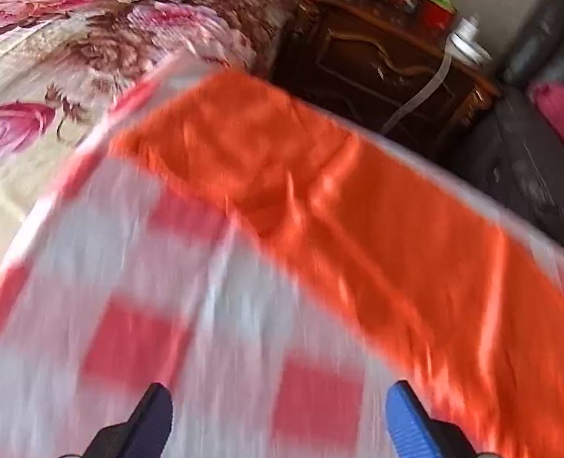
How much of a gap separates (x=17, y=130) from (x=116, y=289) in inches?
14.82

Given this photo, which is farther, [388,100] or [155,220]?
[388,100]

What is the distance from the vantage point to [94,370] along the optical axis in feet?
0.61

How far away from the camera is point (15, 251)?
0.21 meters

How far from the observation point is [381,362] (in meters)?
0.25

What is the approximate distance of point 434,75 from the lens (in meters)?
0.90

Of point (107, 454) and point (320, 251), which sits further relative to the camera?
point (320, 251)

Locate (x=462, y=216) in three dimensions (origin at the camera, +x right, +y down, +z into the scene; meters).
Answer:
(0.195, -0.019, 0.386)

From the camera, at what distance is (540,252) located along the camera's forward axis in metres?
0.42

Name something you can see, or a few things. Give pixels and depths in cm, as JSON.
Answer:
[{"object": "dark wooden nightstand", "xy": [377, 52], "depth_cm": 89.5}, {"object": "red-and-white checked cloth", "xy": [171, 330], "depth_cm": 21.6}]

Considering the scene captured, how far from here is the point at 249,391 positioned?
0.685 ft

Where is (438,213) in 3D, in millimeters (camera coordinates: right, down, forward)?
(161, -20, 372)

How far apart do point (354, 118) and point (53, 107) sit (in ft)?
2.61

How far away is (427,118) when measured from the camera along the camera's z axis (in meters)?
0.99

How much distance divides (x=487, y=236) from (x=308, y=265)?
0.769 ft

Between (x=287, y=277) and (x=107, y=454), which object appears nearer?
(x=107, y=454)

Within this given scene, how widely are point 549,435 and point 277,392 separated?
10.63 inches

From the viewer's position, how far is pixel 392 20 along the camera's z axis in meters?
0.86
